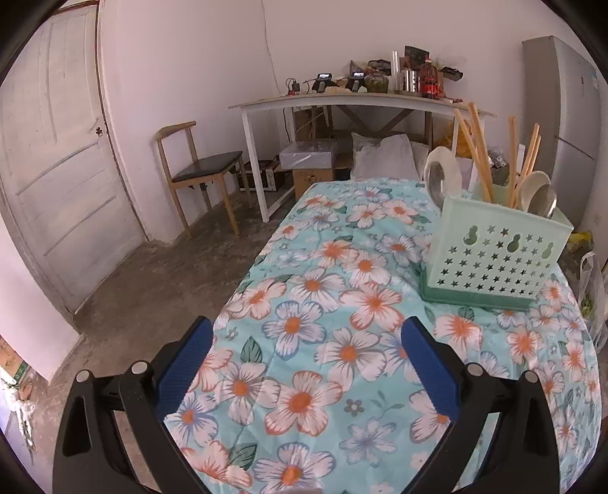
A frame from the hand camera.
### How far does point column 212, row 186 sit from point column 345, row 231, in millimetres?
1525 millimetres

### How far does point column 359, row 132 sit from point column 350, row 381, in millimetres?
1808 millimetres

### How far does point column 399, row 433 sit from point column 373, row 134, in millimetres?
1778 millimetres

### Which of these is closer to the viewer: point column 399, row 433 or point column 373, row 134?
Point column 399, row 433

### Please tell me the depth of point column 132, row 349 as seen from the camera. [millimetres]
743 millimetres

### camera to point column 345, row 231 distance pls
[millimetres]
359 millimetres

